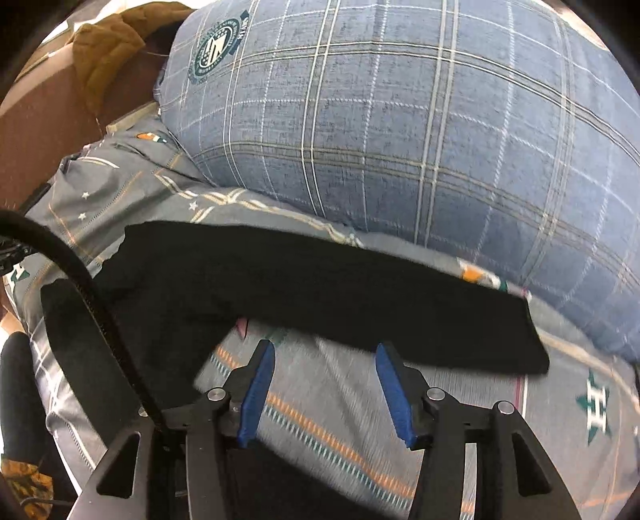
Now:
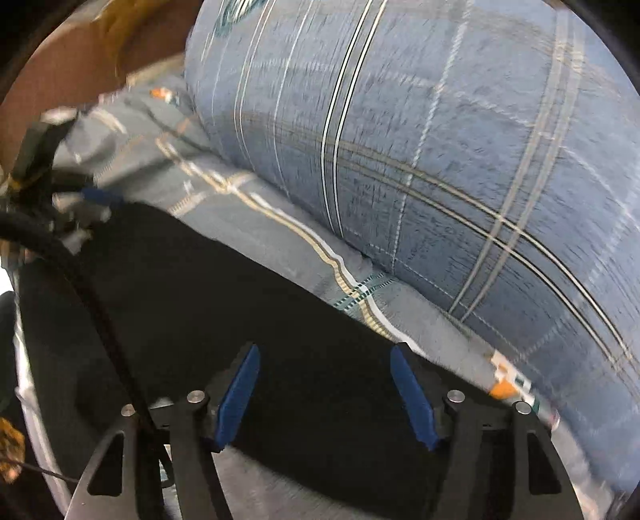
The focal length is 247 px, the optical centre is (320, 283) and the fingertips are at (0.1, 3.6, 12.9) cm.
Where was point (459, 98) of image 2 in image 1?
[382, 104]
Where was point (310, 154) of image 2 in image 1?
[293, 160]
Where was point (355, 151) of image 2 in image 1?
[325, 151]
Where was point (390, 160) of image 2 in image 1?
[349, 151]
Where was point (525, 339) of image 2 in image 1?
[471, 238]
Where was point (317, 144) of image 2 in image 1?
[298, 152]
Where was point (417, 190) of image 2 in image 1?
[369, 165]
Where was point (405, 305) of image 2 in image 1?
[382, 242]
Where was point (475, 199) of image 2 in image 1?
[406, 159]
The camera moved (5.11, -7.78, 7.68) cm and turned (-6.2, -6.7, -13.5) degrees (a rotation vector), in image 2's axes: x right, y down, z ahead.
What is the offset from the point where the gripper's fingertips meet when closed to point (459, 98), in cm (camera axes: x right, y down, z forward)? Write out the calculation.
Match in image 1: (382, 104)
Lens distortion: too large to triangulate
Depth ≈ 11.1 cm
Right of the camera ≈ 9.4 cm
Down from the camera ≈ -12.5 cm
From the fingertips = (right, down, depth) - fingertips = (9.4, -12.5, 11.1) - (0.1, 3.6, 12.9) = (9.3, -16.1, -1.8) cm
Would closing now pinch that exact spot? no
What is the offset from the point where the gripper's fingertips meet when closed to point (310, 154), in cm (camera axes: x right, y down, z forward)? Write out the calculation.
Match in image 1: (293, 160)
Lens distortion: large, but it has little effect on this depth
Corrected for the turn = (293, 160) rotated by (6.2, 6.7, 13.5) degrees = (356, 125)
Disparity in x = 356 - 310 = 46 px
Pixels from centre = 356 - 320 = 36 px
Depth = (focal length · move right - pixels from centre · move ahead) / disparity = (247 · 5.11 - 36 · 7.68) / 46 = (1262.17 - 276.48) / 46 = 985.69 / 46 = 21.4 cm
Right of the camera ≈ -1.0 cm
Down from the camera ≈ -12.4 cm
From the fingertips = (right, down, depth) - fingertips = (-1.0, -12.4, 21.4) - (0.1, 3.6, 12.9) = (-1.1, -16.0, 8.5) cm
Would closing now pinch that exact spot? no
